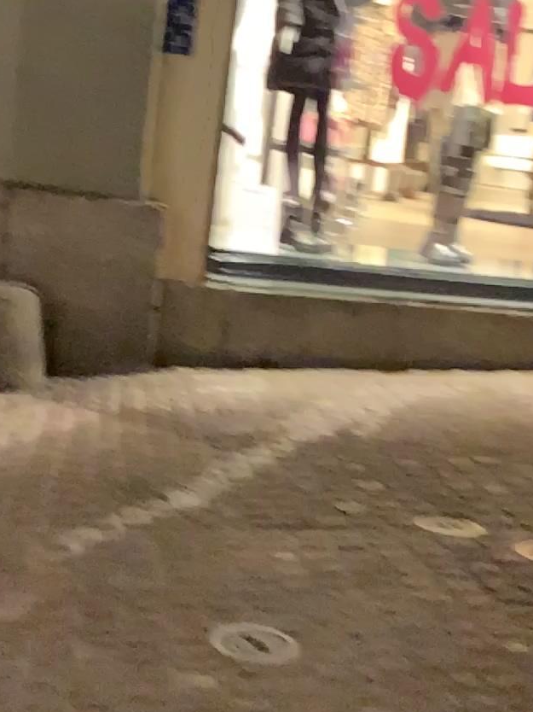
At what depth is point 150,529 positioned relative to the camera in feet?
12.5

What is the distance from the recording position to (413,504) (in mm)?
4219

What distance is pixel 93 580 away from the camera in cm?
336

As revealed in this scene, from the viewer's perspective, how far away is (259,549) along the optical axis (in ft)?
12.1

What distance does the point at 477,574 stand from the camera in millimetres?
3615
